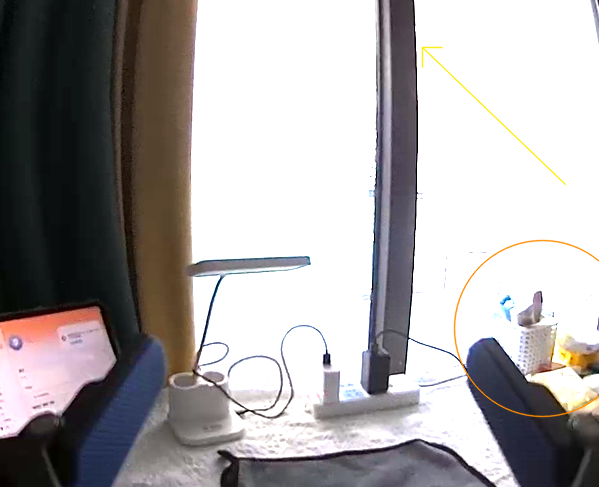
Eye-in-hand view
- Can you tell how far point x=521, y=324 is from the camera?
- 670 mm.
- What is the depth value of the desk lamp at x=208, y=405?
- 554 mm.
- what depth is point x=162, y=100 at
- 552 mm.
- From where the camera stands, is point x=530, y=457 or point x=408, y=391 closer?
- Point x=530, y=457.
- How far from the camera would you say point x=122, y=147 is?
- 555 mm.
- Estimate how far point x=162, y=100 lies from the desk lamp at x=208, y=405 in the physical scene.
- 454 mm.
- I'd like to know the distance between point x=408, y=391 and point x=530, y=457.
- 620 mm.
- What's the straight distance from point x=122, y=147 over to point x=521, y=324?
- 752 mm.
